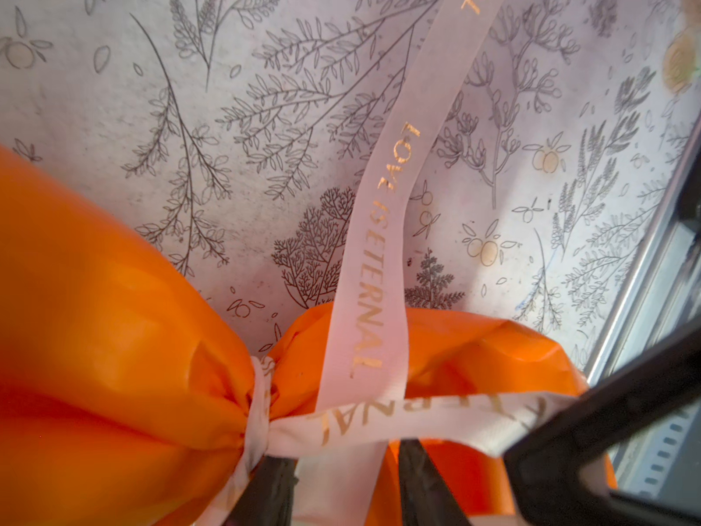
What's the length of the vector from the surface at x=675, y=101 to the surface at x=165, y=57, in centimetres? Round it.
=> 28 cm
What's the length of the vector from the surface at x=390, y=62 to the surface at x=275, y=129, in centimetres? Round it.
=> 6 cm
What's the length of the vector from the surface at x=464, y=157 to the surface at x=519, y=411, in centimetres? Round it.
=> 12 cm
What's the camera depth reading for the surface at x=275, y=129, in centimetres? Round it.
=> 12 cm
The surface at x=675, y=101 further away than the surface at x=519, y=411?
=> yep
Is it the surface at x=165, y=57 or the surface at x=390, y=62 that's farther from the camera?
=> the surface at x=390, y=62
